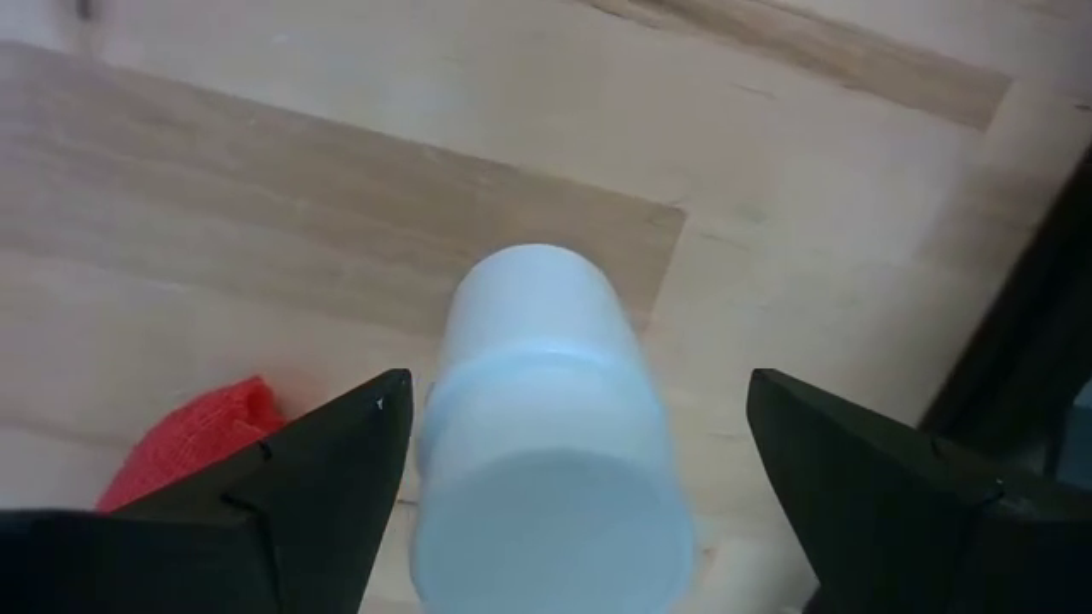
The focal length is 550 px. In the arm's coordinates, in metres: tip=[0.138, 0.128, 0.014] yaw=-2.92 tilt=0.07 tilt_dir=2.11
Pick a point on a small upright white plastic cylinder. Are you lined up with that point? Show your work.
Small upright white plastic cylinder: pixel (546, 428)
Going straight down, the gripper lands at: (598, 403)
Offset right in the picture ≈ -0.012 m
Offset up in the picture ≈ 0.021 m, ignoring height (the point only appears below the landing spot because of the viewpoint)
Picture right, in the arm's axes = (cos(yaw), sin(yaw)) = (cos(-2.92), sin(-2.92)) = (-0.976, -0.220)
Picture up, in the arm's axes = (-sin(yaw), cos(yaw)) = (0.220, -0.976)
Move = offset right × picture right + offset up × picture up = -0.012 × (-0.976, -0.220) + 0.021 × (0.220, -0.976) = (0.016, -0.018) m
Goal = tip + move = (0.138, 0.128) + (0.016, -0.018) = (0.154, 0.110) m
Distance to move = √(0.016² + (-0.018)²) = 0.024 m
Lined up (within 0.02 m)? 0.024 ≥ 0.02, so no
